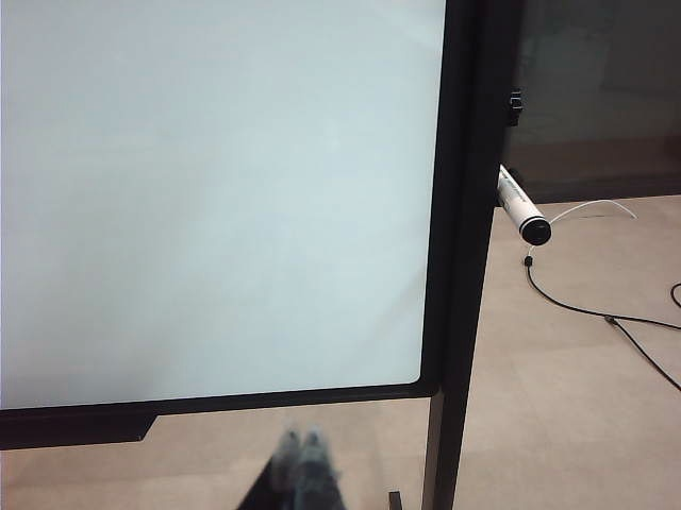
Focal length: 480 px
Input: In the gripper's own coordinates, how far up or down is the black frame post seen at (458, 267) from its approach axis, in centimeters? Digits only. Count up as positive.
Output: -9.5
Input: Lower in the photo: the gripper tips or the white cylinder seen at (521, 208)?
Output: The gripper tips.
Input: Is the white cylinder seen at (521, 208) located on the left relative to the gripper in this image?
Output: No.
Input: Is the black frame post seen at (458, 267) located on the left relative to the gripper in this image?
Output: No.
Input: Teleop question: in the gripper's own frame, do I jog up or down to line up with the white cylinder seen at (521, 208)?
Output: down
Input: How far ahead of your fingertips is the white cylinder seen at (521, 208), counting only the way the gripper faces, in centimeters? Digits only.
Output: 18.6
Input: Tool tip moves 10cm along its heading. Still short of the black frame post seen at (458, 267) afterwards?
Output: Yes.
